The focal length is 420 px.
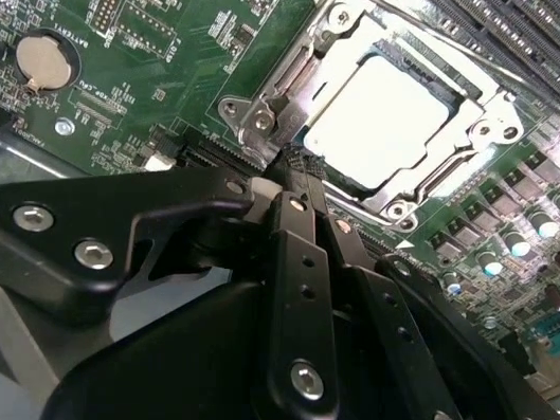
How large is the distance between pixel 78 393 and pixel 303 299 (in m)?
0.04

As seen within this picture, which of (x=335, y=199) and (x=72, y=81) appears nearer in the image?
(x=72, y=81)

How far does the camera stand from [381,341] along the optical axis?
3.15 inches

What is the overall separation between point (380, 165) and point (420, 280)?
6.1 centimetres

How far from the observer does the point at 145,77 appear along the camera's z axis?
15.6 cm

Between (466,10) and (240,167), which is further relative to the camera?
(240,167)

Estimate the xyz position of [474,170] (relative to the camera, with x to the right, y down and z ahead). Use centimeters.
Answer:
(8.0, -1.6, 17.5)

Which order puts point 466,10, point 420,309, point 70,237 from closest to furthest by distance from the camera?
point 70,237, point 420,309, point 466,10

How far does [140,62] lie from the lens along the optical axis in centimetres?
15.3

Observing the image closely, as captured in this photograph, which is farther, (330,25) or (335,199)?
(335,199)

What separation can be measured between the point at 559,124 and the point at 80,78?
0.605ft

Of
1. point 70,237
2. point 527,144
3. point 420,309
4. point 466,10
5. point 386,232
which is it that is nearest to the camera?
point 70,237

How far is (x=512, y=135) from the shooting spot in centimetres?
16.5

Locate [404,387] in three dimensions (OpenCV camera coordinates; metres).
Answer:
(0.021, 0.030, 0.071)

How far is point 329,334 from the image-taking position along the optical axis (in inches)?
2.96

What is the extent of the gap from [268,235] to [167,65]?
3.38 inches

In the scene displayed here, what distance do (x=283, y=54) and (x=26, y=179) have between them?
11.4 cm

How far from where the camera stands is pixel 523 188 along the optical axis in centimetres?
17.1

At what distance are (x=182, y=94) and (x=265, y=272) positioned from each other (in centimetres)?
9.5

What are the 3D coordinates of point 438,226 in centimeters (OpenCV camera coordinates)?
(7.2, 0.8, 19.2)

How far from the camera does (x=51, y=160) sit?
0.575 ft

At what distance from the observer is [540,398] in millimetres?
90

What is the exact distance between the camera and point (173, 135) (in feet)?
0.51
